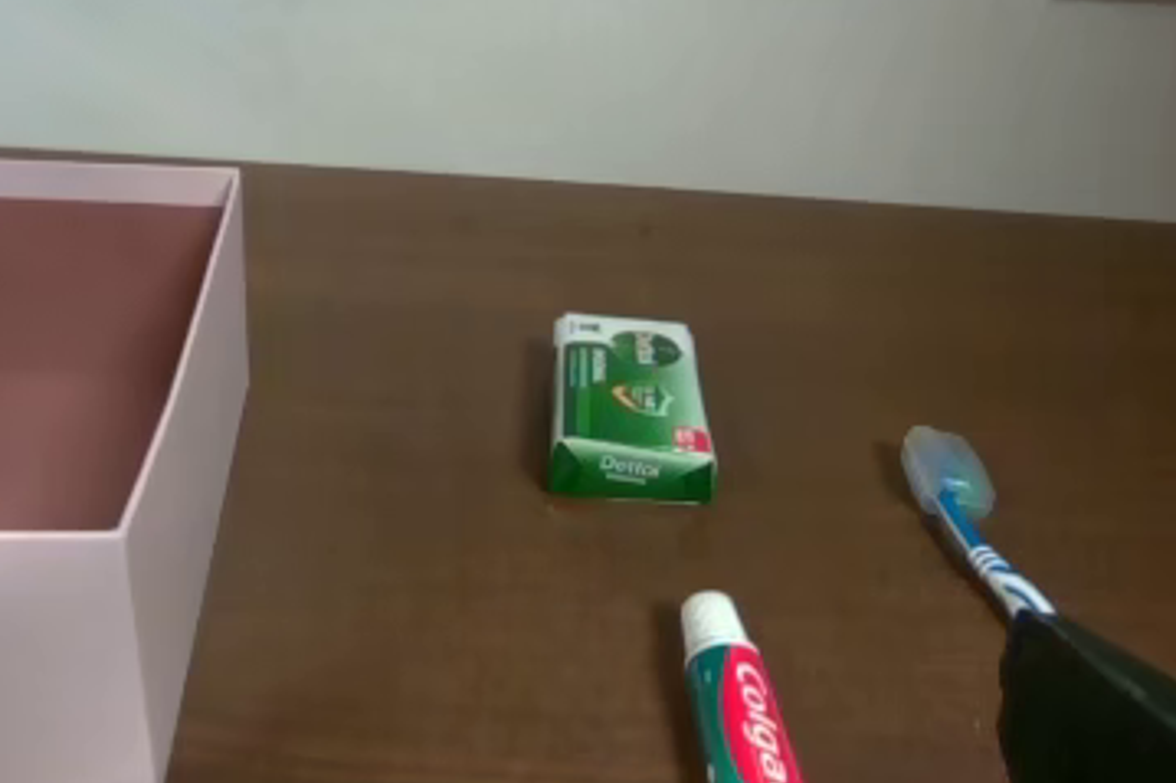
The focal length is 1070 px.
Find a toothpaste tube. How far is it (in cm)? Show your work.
Position in the image: (735, 738)
Edges: (705, 756), (783, 732)
Size in the image = √((783 − 705)² + (756 − 732)²) = 82 px
True size ≈ 2.1 cm
Depth = focal length × true size ÷ size in the image = 1070 × 2.1 ÷ 82 = 27.4 cm
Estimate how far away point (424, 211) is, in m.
0.580
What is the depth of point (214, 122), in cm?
61.9
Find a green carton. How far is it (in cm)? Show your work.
Position in the image: (627, 427)
Edges: (554, 405), (702, 412)
Size in the image = √((702 − 554)² + (412 − 405)²) = 148 px
True size ≈ 5.3 cm
Depth = focal length × true size ÷ size in the image = 1070 × 5.3 ÷ 148 = 38.3 cm
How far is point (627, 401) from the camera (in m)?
0.386
